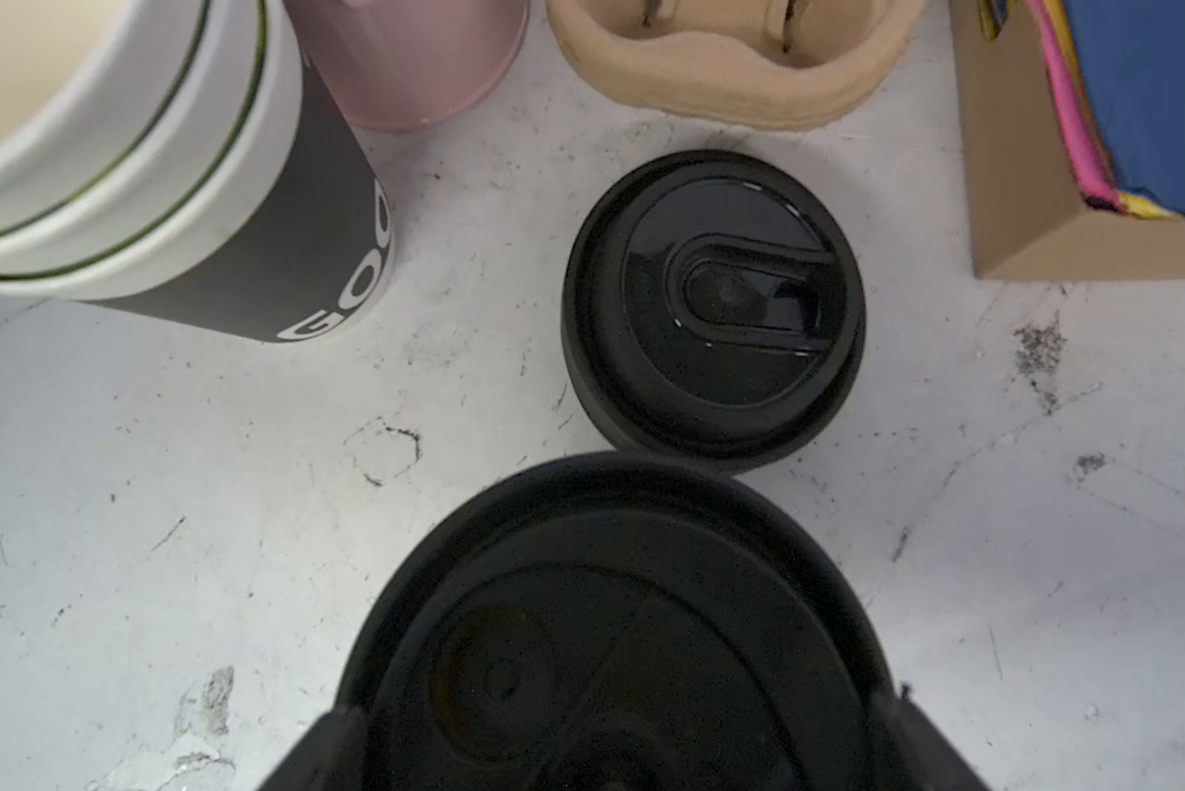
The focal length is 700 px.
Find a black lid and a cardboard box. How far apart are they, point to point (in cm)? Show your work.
Black lid: pixel (715, 283), depth: about 19.2 cm
Cardboard box: pixel (1046, 237), depth: about 19.5 cm
Difference across the image: about 9.4 cm
Depth difference = 19.5 - 19.2 = 0.3 cm
Distance = sqrt(difference across the image^2 + depth difference^2) = sqrt(9.4^2 + 0.3^2) = 9.4 cm
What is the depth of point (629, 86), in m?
0.193
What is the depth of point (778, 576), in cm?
10.1
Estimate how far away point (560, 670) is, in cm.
9.8
